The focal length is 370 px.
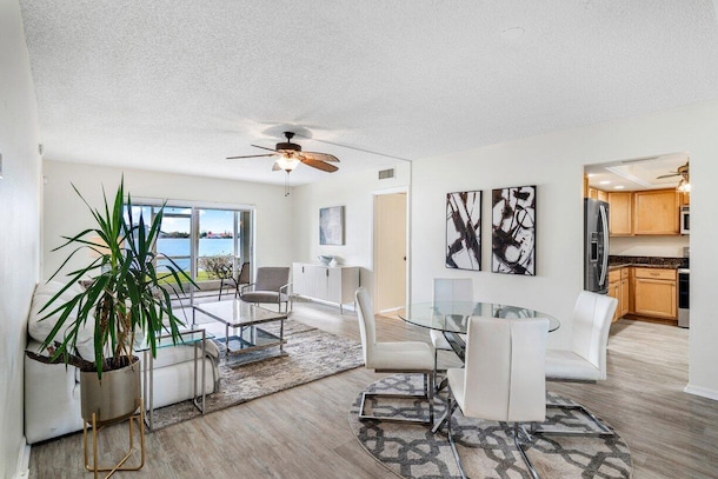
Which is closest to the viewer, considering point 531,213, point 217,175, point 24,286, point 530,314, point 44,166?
point 24,286

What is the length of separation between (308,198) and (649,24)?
21.0 ft

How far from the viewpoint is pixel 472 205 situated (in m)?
4.78

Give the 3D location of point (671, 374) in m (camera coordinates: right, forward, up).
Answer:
(2.98, 3.59, -1.29)

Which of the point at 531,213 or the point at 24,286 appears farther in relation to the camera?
the point at 531,213

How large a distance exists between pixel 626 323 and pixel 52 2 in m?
7.30

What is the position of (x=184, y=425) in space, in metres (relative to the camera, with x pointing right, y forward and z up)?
(-1.23, 2.62, -1.30)

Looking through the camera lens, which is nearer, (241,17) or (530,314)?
(241,17)

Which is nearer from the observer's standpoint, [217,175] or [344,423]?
[344,423]

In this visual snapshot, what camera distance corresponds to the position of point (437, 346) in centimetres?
312

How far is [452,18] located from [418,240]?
3.71m

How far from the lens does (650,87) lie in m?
2.91

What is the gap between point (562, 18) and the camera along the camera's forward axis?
2.02m

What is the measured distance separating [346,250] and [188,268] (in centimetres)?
307

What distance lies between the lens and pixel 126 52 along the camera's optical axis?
2.39 m

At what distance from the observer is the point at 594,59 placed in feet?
8.09

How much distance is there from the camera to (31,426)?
228cm

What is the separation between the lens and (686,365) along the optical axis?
12.6 feet

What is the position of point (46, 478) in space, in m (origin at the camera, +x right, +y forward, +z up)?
(-1.70, 2.03, -1.30)

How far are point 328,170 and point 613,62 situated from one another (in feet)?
9.16

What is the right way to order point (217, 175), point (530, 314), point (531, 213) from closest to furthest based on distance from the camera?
point (530, 314) → point (531, 213) → point (217, 175)

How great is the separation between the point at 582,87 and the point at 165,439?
12.9 ft

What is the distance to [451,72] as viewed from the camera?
2.66 meters
